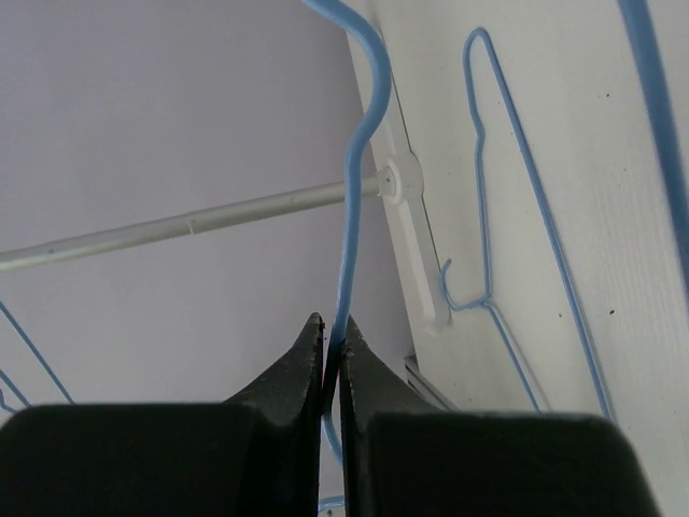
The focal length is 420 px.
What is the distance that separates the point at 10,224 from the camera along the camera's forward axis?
62.7cm

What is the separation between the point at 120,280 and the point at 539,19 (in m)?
0.65

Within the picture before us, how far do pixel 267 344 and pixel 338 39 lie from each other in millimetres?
510

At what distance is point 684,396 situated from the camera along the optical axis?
0.21 meters

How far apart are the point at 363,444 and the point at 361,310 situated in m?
0.69

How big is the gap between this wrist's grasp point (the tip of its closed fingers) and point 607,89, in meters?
0.18

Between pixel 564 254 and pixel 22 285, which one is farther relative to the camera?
pixel 22 285

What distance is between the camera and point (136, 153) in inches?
25.37

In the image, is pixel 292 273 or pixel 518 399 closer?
pixel 518 399

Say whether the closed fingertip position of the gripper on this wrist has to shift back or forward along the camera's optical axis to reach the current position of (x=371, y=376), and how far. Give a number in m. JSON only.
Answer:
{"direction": "back", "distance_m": 0.059}

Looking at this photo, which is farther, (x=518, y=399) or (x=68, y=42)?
(x=68, y=42)

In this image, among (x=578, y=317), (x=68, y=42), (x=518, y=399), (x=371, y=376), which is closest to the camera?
(x=371, y=376)

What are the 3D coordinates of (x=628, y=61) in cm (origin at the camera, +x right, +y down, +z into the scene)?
(13.4, -9.5, 19.7)

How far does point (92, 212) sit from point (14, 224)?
0.368 ft

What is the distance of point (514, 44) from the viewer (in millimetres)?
272

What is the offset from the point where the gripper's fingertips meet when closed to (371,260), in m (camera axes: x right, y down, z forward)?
(0.051, -0.023, 0.570)

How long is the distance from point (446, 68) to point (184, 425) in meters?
0.39

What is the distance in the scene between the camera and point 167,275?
67.0cm

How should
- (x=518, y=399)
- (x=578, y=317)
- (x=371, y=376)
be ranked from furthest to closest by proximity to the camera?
(x=518, y=399)
(x=578, y=317)
(x=371, y=376)

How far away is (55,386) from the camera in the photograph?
2.171 ft

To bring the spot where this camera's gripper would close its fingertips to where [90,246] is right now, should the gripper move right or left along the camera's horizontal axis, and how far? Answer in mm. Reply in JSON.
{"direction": "left", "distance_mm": 242}

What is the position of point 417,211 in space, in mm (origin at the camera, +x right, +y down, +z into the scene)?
(84, -58, 485)

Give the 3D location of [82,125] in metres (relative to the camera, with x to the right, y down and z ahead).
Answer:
(-0.395, -0.206, 0.628)

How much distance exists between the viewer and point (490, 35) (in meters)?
0.29

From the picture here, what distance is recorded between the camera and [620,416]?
25.9 centimetres

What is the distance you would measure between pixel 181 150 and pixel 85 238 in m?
0.29

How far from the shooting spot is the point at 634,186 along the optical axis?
210 millimetres
